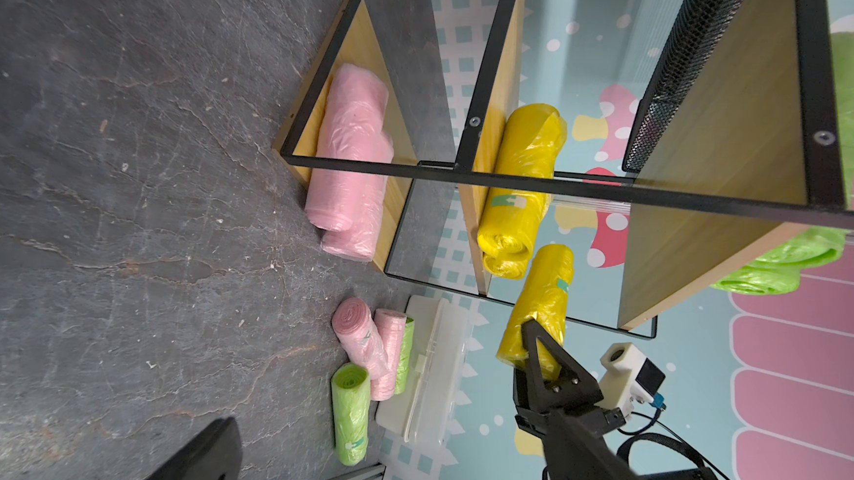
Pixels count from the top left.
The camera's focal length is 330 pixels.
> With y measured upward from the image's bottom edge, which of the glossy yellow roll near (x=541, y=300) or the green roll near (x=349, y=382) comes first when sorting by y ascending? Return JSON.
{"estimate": "the green roll"}
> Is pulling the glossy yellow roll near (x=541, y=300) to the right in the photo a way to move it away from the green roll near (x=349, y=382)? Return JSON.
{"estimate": "yes"}
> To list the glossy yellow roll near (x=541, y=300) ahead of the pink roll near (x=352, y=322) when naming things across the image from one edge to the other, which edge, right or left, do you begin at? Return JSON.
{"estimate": "right"}
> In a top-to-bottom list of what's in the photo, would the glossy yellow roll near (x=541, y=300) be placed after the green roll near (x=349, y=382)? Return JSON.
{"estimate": "no"}
